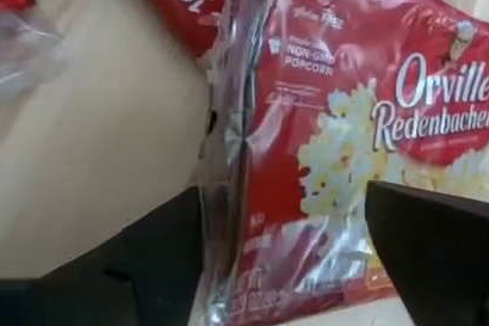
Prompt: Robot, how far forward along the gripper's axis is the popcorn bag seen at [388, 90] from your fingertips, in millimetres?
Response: 19 mm.

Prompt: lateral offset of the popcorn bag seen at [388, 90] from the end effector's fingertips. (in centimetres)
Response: Right 3.3 cm.

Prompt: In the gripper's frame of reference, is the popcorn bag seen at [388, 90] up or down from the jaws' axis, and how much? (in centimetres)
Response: Up 2.8 cm.

